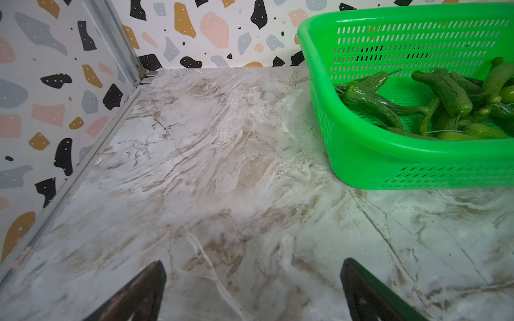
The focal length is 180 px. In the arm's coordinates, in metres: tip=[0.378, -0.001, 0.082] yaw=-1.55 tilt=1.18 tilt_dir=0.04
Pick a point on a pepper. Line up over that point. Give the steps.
Pepper: pixel (359, 99)
Spot straight below the gripper: (257, 291)
Error right in the image ≈ 0.143 m
Error up in the image ≈ 0.201 m
Image right, in the arm's axes = (cos(yaw), sin(yaw)) = (cos(-1.55), sin(-1.55)) = (0.021, -1.000)
Image up, in the arm's axes = (-sin(yaw), cos(yaw)) = (1.000, 0.021)
Move = error right · image right + error up · image up = 0.143 · (0.021, -1.000) + 0.201 · (1.000, 0.021) = (0.204, -0.139) m
Target = tip + move = (0.378, -0.001) + (0.204, -0.139) = (0.582, -0.140) m
Distance to move = √(0.204² + (-0.139)²) = 0.247 m
Lined up before the move (within 0.02 m)? 0.247 ≥ 0.02, so no
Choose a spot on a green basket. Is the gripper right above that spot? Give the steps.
Green basket: pixel (354, 44)
Spot straight below the gripper: (257, 291)
Error right in the image ≈ 0.152 m
Error up in the image ≈ 0.284 m
Image right, in the arm's axes = (cos(yaw), sin(yaw)) = (cos(-1.55), sin(-1.55)) = (0.021, -1.000)
Image up, in the arm's axes = (-sin(yaw), cos(yaw)) = (1.000, 0.021)
Move = error right · image right + error up · image up = 0.152 · (0.021, -1.000) + 0.284 · (1.000, 0.021) = (0.287, -0.146) m
Target = tip + move = (0.378, -0.001) + (0.287, -0.146) = (0.665, -0.147) m
Distance to move = √(0.287² + (-0.146)²) = 0.322 m
Lined up (within 0.02 m)? 0.322 ≥ 0.02, so no
